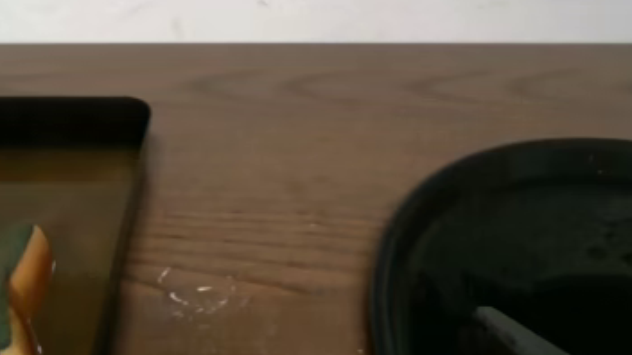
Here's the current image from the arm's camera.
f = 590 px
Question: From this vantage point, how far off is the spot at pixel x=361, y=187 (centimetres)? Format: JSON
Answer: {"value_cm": 40.9}

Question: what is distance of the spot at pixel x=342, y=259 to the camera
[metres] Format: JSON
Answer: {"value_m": 0.349}

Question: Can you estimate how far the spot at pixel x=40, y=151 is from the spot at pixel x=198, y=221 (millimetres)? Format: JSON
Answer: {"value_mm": 144}

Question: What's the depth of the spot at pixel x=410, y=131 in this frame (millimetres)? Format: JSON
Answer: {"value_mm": 475}

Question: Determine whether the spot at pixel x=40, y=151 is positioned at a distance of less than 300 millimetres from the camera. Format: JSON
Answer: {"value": false}

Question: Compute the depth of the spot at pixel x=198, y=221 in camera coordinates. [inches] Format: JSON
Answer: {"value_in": 14.4}

